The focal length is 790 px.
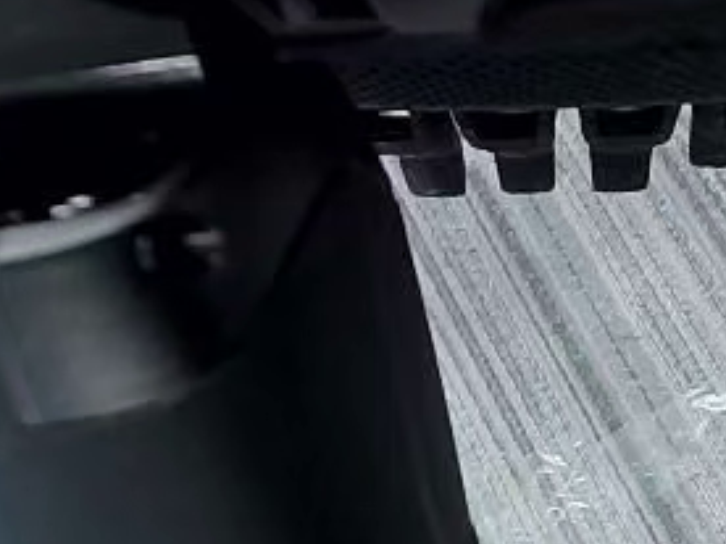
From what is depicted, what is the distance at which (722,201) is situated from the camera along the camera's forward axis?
581mm

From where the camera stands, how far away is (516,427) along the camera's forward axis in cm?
62.7

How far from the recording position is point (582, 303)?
619 mm

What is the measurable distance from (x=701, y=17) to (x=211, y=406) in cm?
4.5

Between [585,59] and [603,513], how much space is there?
58.3 cm

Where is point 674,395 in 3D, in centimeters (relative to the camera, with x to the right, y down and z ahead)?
(23.7, 9.6, 57.5)

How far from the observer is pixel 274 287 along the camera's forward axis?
0.056 metres

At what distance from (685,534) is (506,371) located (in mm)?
187

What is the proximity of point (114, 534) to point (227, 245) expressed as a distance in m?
0.020

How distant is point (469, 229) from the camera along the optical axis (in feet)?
2.204

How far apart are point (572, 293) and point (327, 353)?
0.589 metres

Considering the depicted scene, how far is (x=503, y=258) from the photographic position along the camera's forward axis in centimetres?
65.4

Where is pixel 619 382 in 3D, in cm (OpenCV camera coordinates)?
(19.9, 8.7, 59.6)

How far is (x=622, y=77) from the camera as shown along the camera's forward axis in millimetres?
70

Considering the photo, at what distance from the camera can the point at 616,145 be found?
11.1 cm

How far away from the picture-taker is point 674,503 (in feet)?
1.850

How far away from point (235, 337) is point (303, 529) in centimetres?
1.6

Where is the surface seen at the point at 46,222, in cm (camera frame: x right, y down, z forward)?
(-1.8, -0.3, 5.3)
